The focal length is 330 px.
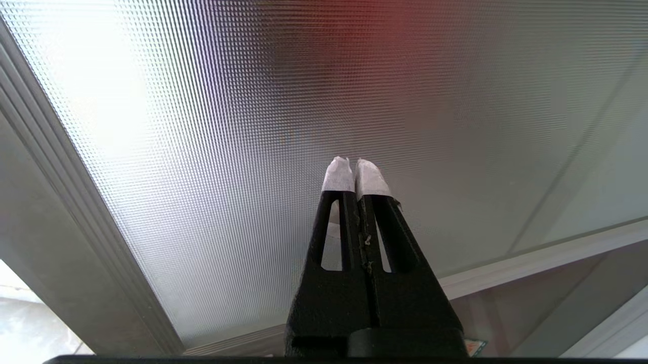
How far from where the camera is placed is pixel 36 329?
1121mm

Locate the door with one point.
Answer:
(212,127)

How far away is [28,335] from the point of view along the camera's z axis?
3.630 feet
